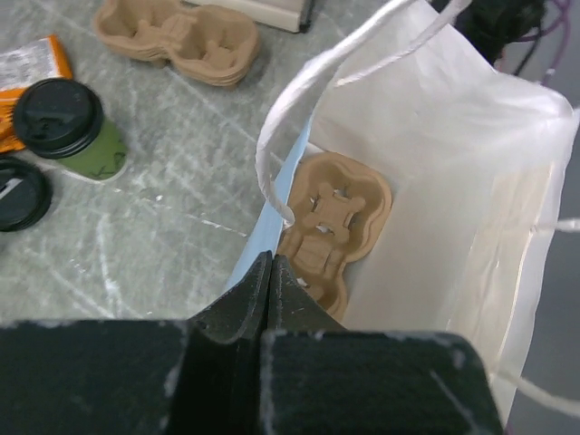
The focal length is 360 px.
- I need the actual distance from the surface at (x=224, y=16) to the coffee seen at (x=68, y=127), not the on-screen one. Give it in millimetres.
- 252 mm
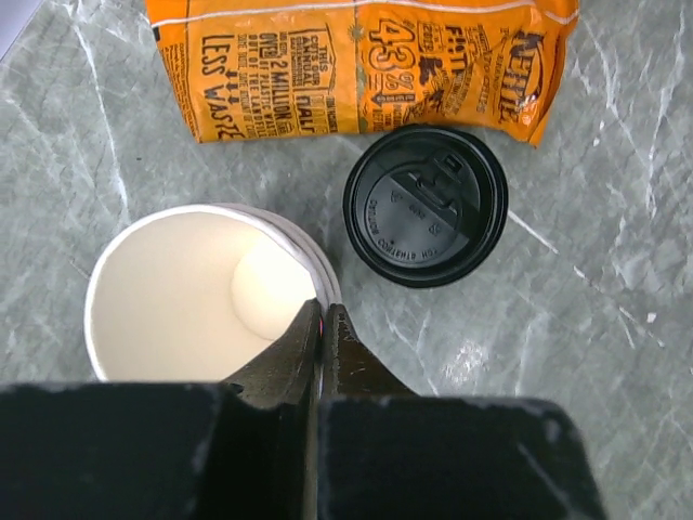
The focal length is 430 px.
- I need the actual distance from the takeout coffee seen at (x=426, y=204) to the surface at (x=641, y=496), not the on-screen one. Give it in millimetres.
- 255 mm
